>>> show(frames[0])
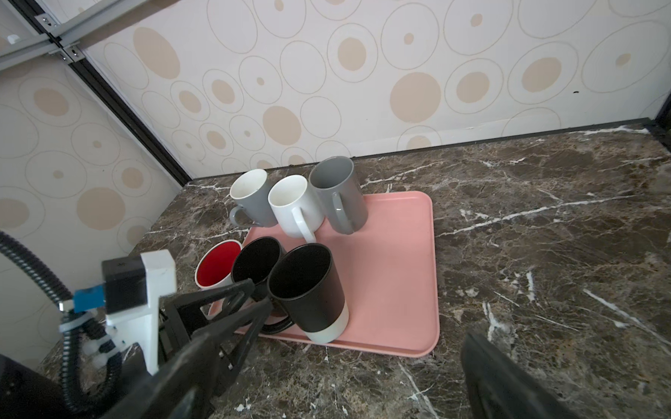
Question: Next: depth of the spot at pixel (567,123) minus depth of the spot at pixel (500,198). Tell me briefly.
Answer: 6.9 cm behind.

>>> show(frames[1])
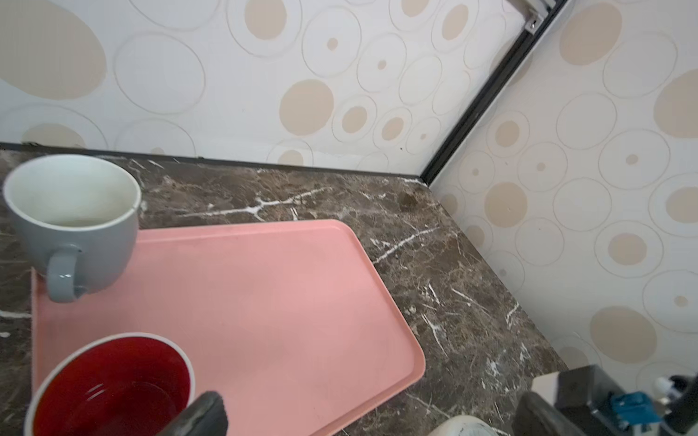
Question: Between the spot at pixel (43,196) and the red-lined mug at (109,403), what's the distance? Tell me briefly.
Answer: That's roughly 16.6 cm.

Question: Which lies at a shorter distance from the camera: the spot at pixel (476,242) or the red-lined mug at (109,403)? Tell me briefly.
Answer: The red-lined mug at (109,403) is closest.

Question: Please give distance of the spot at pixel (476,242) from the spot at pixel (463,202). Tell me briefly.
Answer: Roughly 10.7 cm.

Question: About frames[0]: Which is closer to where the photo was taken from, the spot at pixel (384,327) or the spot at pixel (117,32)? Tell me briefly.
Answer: The spot at pixel (384,327), I think.

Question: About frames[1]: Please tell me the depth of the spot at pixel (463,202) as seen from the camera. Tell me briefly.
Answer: 83.2 cm.

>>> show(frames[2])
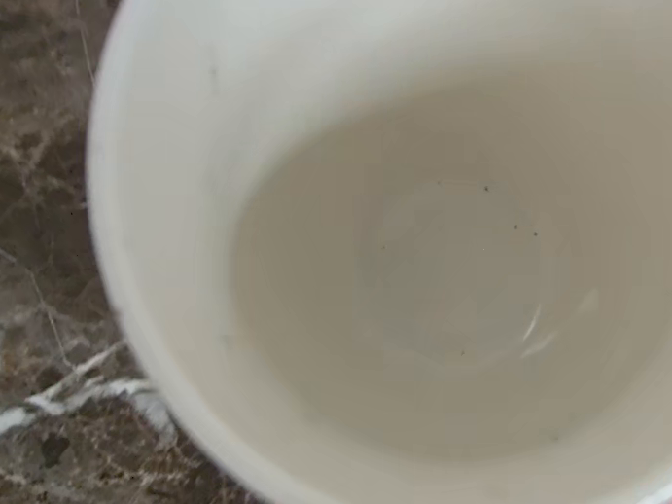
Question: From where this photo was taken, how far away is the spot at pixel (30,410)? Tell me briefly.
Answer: Estimated at 22.8 cm.

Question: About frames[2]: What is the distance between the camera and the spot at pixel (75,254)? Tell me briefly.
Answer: About 24.0 cm.

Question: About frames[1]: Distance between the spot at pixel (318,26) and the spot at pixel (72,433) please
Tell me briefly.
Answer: Around 51.3 cm.

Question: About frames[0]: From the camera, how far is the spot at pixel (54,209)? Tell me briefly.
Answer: Somewhere near 59.3 cm.

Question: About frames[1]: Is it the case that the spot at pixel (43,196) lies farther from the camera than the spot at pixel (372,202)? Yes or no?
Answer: no

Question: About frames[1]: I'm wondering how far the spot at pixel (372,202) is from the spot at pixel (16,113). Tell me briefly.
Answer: Around 51.4 cm, point to point.

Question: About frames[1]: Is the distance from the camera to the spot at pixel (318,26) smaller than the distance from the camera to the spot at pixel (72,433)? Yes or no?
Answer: no

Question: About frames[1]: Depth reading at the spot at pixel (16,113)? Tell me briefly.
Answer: It's 39.9 cm away.

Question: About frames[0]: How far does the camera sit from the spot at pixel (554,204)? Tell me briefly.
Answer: Maybe 38.4 cm.

